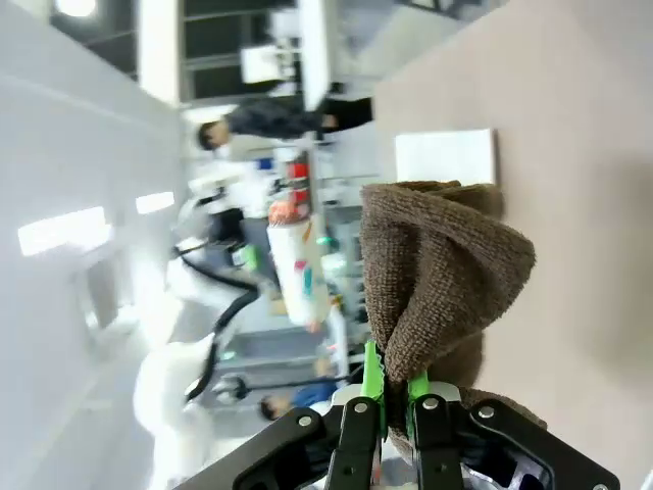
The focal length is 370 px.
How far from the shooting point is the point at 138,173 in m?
3.630

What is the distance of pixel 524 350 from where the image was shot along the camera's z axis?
1.169 feet

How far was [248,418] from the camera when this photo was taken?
3.989 metres

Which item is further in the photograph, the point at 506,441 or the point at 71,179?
the point at 71,179

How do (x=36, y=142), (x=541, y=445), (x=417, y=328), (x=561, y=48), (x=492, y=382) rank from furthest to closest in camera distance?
1. (x=36, y=142)
2. (x=492, y=382)
3. (x=561, y=48)
4. (x=417, y=328)
5. (x=541, y=445)

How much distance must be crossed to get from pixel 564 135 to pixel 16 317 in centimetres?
229.1

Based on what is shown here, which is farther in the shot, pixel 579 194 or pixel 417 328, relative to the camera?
pixel 579 194

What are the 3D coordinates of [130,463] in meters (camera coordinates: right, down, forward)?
(-1.506, 1.638, 2.350)

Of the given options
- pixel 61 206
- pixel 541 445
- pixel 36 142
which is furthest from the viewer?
pixel 61 206

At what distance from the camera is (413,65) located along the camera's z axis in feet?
1.796

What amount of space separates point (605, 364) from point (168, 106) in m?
5.812

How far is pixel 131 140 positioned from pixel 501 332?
157.39 inches

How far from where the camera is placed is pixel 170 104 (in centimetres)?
494.9

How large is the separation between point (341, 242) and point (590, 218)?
1.972 metres

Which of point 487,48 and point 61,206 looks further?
point 61,206

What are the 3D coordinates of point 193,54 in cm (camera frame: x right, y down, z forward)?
(-194.9, -307.7, 489.2)

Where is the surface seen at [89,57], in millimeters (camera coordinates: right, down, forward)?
(-2030, -1739, 2484)

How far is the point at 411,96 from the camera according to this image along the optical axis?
1.900ft

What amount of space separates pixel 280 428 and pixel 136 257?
3.755m

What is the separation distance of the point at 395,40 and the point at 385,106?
6.262 feet

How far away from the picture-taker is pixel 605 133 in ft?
0.700

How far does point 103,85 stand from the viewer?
9.215 feet

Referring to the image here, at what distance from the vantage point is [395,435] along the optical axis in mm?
116
